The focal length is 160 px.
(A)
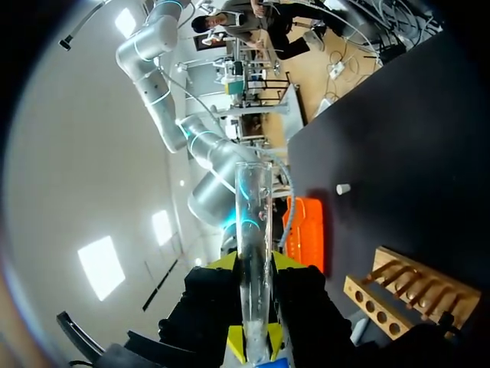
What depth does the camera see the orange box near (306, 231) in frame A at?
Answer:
0.44 m.
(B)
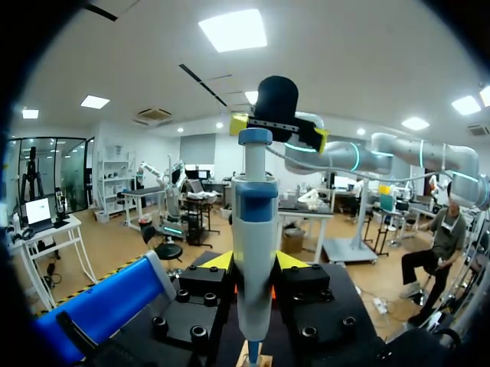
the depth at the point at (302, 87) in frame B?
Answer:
2.25 m.
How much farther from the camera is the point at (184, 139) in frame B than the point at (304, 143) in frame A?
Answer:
5.22 m.
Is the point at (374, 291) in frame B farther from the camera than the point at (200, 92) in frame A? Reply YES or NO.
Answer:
NO.
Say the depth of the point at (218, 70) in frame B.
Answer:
1.82 m.
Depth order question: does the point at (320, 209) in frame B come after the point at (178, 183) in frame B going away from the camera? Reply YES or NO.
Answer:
NO.
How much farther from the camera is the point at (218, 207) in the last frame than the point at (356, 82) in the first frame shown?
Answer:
4.09 m.
